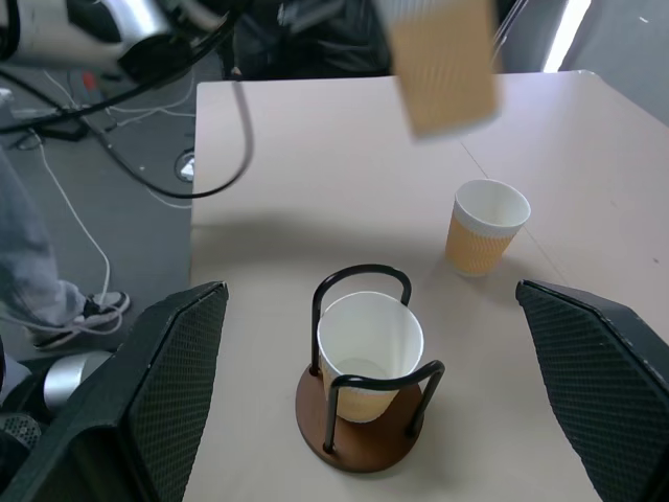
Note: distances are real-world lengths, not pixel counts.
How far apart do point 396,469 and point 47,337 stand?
1.265m

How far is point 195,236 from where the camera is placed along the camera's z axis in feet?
1.510

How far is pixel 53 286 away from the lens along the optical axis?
1093 millimetres

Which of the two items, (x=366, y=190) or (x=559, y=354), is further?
(x=366, y=190)

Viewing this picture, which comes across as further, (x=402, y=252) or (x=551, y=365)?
(x=402, y=252)

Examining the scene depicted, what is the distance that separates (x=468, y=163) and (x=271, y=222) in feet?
0.969

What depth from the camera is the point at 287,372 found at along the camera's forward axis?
353 mm

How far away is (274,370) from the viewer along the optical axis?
35.4 cm

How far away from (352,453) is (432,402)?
0.079 metres

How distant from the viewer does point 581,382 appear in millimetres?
78

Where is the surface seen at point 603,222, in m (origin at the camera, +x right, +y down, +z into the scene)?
(0.339, -0.038, 0.508)

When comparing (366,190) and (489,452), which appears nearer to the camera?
(489,452)

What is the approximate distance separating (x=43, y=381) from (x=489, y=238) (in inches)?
18.80

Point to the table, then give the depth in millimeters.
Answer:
[483, 226], 387 millimeters

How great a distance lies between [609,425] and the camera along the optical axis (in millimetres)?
70

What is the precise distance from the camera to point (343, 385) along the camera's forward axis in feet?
0.754

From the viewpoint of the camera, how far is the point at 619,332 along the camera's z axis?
2.77 inches

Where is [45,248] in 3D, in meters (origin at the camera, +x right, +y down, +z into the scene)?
(-0.708, -0.012, 1.015)
